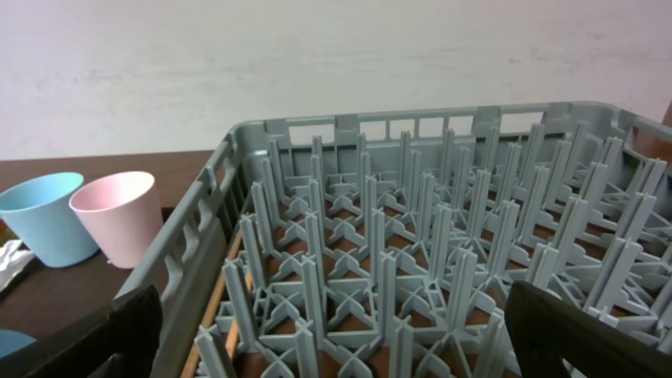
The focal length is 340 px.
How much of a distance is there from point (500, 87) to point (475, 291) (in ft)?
1.362

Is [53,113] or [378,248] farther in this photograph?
[53,113]

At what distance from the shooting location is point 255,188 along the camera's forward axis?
31.5cm

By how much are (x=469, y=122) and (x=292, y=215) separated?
27.4cm

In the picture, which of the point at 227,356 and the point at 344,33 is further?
the point at 344,33

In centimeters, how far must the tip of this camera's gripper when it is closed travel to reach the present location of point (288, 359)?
17.9

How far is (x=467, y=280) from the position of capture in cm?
23.5

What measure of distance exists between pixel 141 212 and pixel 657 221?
51.2cm

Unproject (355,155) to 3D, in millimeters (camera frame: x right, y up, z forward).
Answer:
(31, 43, 468)

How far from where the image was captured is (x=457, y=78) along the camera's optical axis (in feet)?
1.846

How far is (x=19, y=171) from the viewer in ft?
1.963

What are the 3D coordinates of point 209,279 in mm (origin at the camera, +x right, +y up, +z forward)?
(-110, -82, 302)

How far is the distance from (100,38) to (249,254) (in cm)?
49.3

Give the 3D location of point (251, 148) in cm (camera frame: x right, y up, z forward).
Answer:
(-10.9, 5.2, 45.8)

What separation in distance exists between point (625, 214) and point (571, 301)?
3.26 inches

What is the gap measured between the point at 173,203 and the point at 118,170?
18.7cm

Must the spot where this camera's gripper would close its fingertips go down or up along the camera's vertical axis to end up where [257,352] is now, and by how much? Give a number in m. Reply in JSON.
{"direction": "down", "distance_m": 0.092}

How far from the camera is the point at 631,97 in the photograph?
22.55 inches

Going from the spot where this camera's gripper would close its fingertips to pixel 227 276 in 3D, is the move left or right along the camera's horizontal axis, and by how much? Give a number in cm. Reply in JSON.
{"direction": "left", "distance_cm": 7.0}

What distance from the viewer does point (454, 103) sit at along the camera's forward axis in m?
0.584

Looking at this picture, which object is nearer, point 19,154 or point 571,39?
point 571,39

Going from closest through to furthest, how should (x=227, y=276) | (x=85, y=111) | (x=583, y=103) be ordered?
(x=227, y=276) < (x=583, y=103) < (x=85, y=111)

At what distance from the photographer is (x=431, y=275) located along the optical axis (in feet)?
0.995

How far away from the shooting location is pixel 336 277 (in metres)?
0.320

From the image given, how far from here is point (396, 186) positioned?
444 millimetres

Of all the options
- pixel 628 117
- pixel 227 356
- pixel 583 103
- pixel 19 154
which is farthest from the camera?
pixel 19 154

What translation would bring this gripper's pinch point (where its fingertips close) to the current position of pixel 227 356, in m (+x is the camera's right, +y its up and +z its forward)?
(-0.061, -0.064, 0.102)
